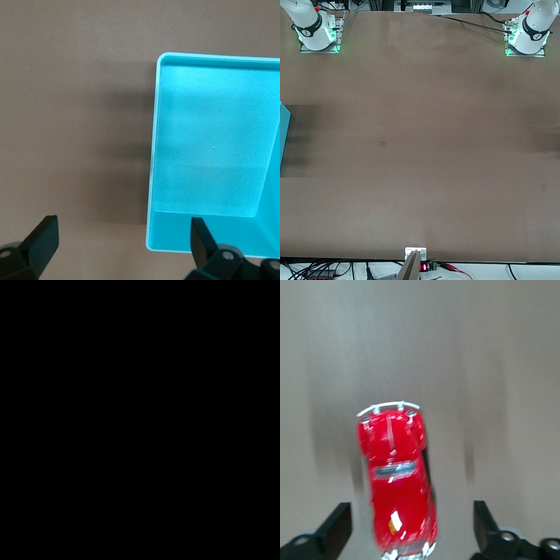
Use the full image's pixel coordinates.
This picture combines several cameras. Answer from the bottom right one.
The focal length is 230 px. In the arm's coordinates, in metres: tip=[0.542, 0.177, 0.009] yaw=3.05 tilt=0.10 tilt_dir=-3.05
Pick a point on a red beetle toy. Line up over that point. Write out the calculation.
Red beetle toy: at (397, 478)
Going straight down, the gripper lands at: (413, 507)
Offset right in the image ≈ -0.010 m
Offset up in the image ≈ 0.026 m
Image right, in the arm's axes = (cos(yaw), sin(yaw)) = (cos(3.05), sin(3.05)) = (-0.996, 0.091)
Image up, in the arm's axes = (-sin(yaw), cos(yaw)) = (-0.091, -0.996)
Move = offset right × image right + offset up × image up = -0.010 × (-0.996, 0.091) + 0.026 × (-0.091, -0.996) = (0.008, -0.027) m
Target = tip + move = (0.542, 0.177) + (0.008, -0.027) = (0.550, 0.150) m
Distance to move = √(0.008² + (-0.027)²) = 0.028 m
Lined up to begin with (within 0.02 m)? 0.028 ≥ 0.02, so no
